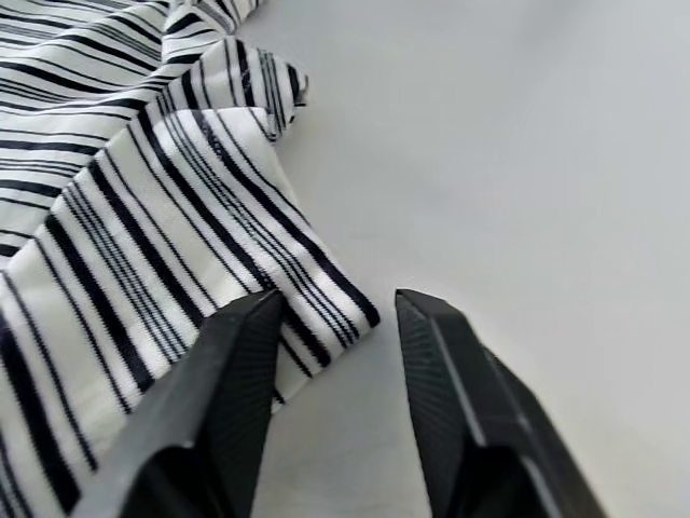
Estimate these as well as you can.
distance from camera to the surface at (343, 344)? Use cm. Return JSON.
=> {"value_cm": 9.4}
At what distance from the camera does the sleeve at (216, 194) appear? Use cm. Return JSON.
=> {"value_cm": 10.6}
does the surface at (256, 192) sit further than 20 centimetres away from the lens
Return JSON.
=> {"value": false}
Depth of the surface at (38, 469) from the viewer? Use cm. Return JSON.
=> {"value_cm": 7.4}
